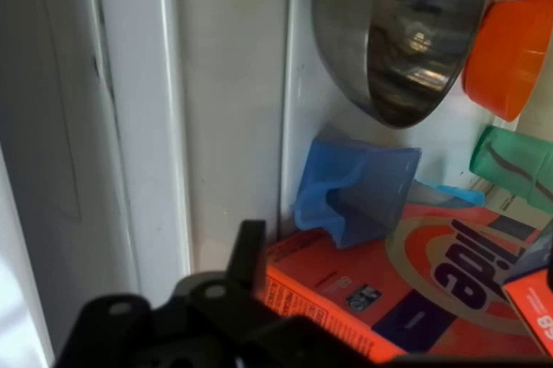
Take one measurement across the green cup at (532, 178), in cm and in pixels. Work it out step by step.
True size ≈ 7.6 cm
Edge pixels: (525, 199), (545, 141)
Size in the image = √((545 − 525)² + (199 − 141)²) = 61 px
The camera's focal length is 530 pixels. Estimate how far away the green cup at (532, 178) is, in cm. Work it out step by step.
Distance = focal length × true size ÷ size in the image = 530 × 7.6 ÷ 61 = 66.0 cm
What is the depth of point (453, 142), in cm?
57.5
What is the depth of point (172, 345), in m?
0.111
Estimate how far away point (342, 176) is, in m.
0.312
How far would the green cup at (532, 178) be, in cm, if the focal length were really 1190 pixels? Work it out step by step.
Distance = focal length × true size ÷ size in the image = 1190 × 7.6 ÷ 61 = 148.3 cm
